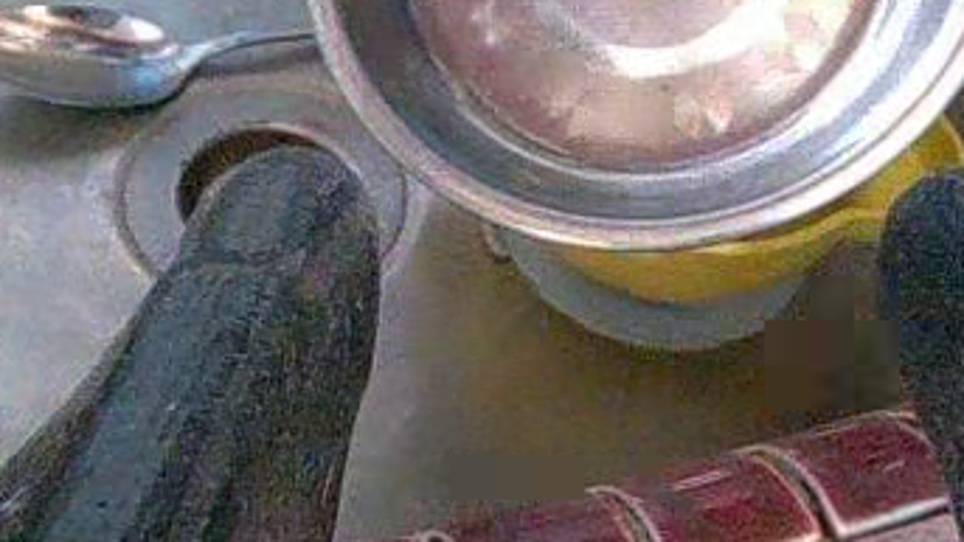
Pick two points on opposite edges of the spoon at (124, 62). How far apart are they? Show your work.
Actual span ≈ 3.0 cm
Opposite edges: (119, 108), (130, 16)
Span in the image = √((130 − 119)² + (108 − 16)²) = 93 px
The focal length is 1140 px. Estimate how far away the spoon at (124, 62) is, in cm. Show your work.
Distance from the camera = focal length × actual span / span in the image = 1140 × 3.0 / 93 = 36.8 cm
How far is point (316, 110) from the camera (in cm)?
36.3
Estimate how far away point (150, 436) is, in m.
0.06
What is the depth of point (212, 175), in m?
0.34
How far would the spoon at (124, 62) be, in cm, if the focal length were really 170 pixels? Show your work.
Distance from the camera = focal length × actual span / span in the image = 170 × 3.0 / 93 = 5.5 cm
